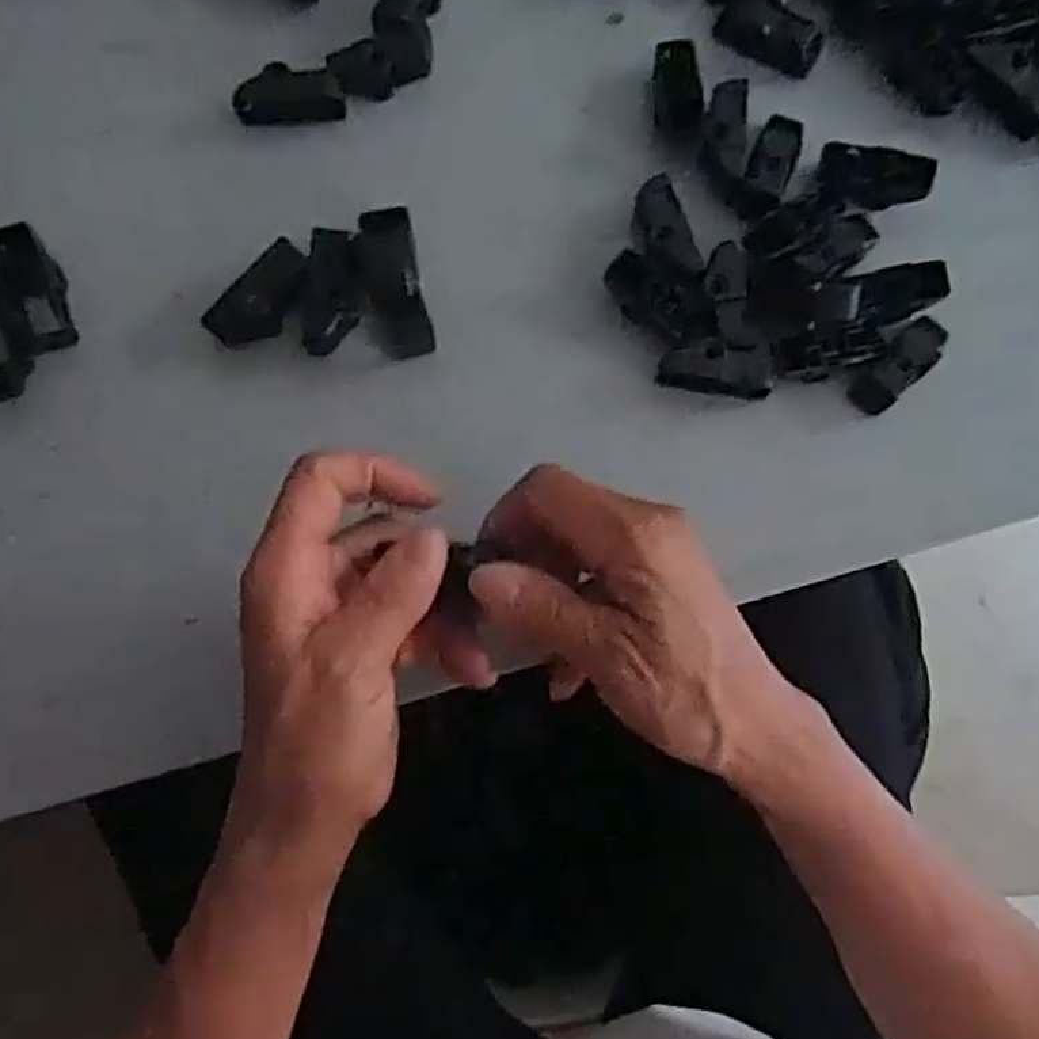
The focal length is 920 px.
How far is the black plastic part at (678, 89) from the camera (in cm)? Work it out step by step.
Endpoints: (678, 39), (678, 140)
Physical size ≈ 4.4 cm
Size in the image = 140 − 39 = 101 px
Distance from the camera = focal length × physical size / size in the image = 920 × 4.4 / 101 = 40.1 cm
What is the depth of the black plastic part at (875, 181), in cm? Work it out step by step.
Endpoints: (814, 169), (933, 186)
Physical size ≈ 5.0 cm
Size in the image = √((933 − 814)² + (186 − 169)²) = 120 px
Distance from the camera = focal length × physical size / size in the image = 920 × 5.0 / 120 = 38.3 cm
